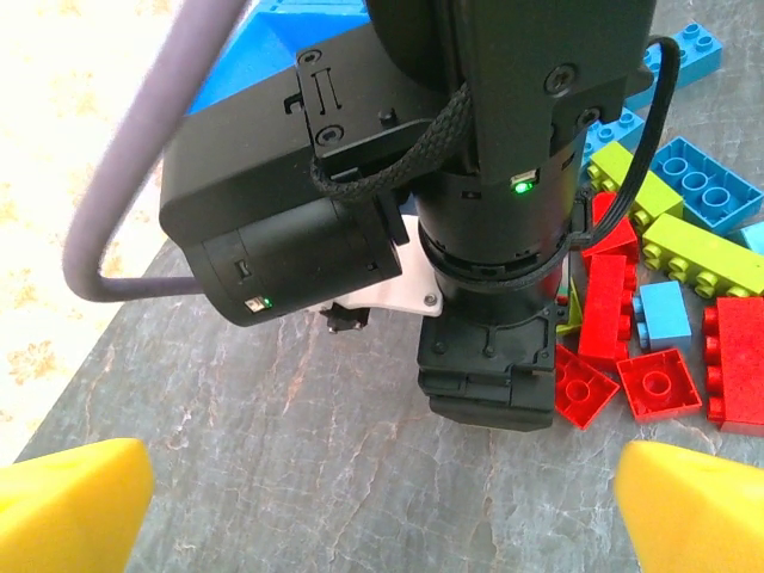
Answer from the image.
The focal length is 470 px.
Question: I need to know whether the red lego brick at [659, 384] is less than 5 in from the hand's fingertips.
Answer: No.

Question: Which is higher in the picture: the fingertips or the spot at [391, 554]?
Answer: The fingertips.

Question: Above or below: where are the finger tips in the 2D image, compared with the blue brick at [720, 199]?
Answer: Below.

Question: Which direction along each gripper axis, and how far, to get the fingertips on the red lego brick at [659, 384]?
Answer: Right: 5.9 in, then down: 3.4 in, then forward: 5.4 in.

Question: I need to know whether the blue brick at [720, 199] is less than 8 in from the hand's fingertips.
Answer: No.

